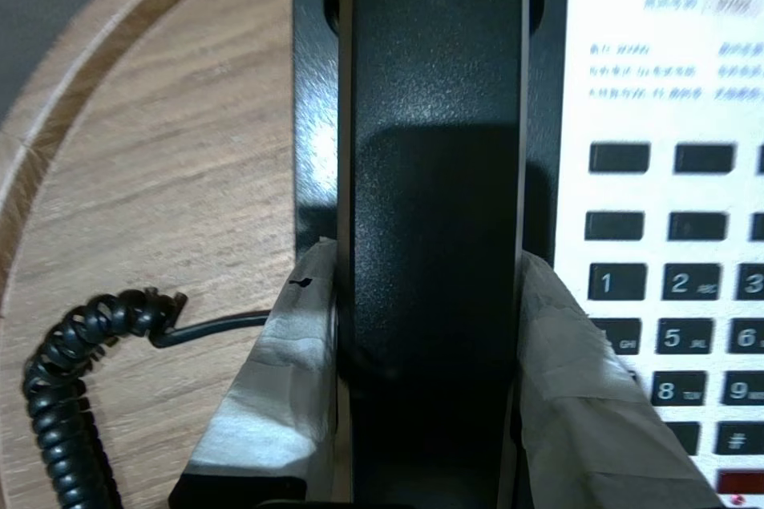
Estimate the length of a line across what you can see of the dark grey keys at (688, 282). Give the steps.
Real span: about 1.5 cm
Endpoints: (664, 282), (719, 282)
Span in pixels = 719 - 664 = 55 px
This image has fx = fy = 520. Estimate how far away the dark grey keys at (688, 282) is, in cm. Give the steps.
Distance = focal length * real span / span in pixels = 520 * 1.5 / 55 = 14.2 cm
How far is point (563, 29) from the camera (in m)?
0.13
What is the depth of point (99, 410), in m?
0.18
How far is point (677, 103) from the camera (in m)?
0.13
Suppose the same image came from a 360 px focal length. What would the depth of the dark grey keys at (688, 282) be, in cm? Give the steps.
Distance = focal length * real span / span in pixels = 360 * 1.5 / 55 = 9.8 cm
